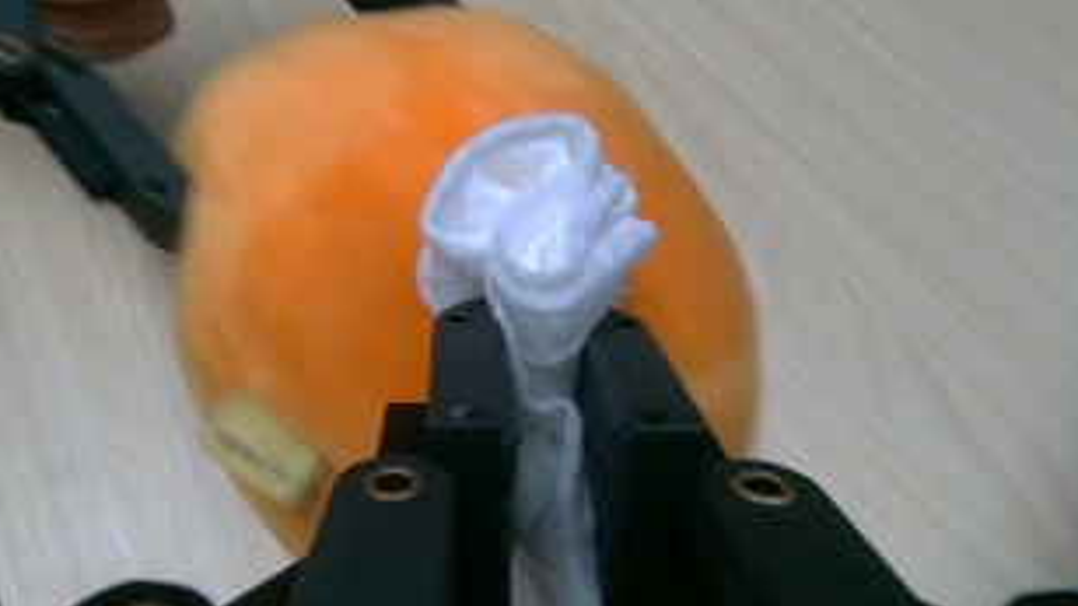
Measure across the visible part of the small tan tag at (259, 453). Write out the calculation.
True size: about 1.0 cm
Opposite edges: (239, 478), (282, 427)
Apparent size = sqrt((282 - 239)^2 + (478 - 427)^2) = 67 px
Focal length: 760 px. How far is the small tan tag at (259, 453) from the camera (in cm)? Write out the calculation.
Depth = focal length * true size / apparent size = 760 * 1.0 / 67 = 11.3 cm
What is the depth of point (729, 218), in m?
0.261
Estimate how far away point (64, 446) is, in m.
0.210
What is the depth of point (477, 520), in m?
0.074
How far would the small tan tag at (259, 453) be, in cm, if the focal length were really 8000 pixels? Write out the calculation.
Depth = focal length * true size / apparent size = 8000 * 1.0 / 67 = 119.4 cm
